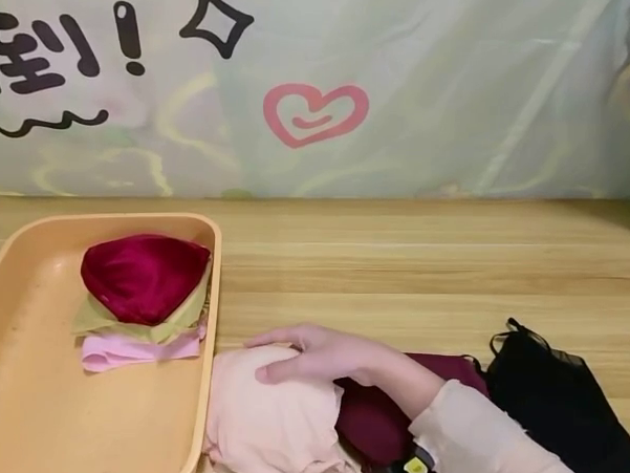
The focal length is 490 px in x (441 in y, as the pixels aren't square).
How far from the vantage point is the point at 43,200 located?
28.66 inches

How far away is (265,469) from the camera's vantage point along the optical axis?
41.3 cm

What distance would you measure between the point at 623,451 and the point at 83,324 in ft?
1.74

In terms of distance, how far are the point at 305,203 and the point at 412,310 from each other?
0.806 feet

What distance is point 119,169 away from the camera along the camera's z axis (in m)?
0.66

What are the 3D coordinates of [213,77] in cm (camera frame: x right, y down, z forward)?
(-11.1, -19.1, 52.8)

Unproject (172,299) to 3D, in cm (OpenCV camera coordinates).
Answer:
(-14.7, 7.2, 50.1)

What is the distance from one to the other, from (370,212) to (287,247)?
0.14 metres

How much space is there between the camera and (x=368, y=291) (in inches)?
23.46

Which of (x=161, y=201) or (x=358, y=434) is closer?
(x=358, y=434)

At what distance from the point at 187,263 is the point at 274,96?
22.8 cm

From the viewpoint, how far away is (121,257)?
1.695ft

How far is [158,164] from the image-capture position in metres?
0.65

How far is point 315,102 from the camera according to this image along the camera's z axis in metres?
0.56

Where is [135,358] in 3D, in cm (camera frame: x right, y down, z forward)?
(-18.9, 14.2, 51.0)

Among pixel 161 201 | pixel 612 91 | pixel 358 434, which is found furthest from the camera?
pixel 161 201

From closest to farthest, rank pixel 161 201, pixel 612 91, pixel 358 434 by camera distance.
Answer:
pixel 358 434 < pixel 612 91 < pixel 161 201

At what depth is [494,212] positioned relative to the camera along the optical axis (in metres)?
0.72

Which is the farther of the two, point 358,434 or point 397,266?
point 397,266

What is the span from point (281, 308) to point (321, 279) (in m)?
0.07

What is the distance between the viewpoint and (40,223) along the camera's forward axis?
0.58 m

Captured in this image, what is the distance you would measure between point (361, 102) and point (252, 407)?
1.239 feet
